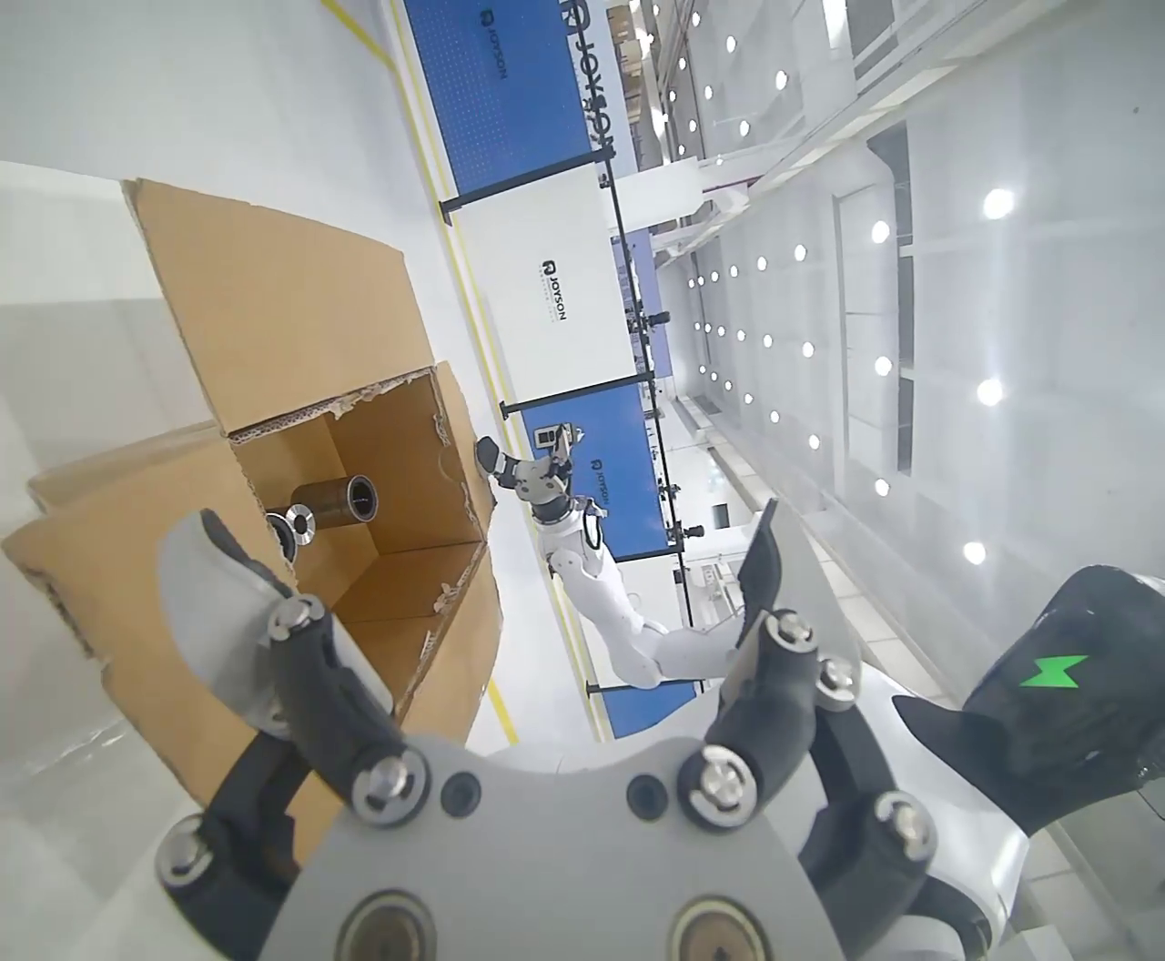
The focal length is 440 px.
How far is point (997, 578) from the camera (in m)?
3.973
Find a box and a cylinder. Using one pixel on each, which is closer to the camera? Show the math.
Box: at (301, 328), depth ≈ 26.8 cm
Cylinder: at (338, 501), depth ≈ 43.7 cm
Comparison: 26.8 < 43.7
Answer: box
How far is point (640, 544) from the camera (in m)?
3.656
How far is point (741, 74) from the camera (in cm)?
535.3
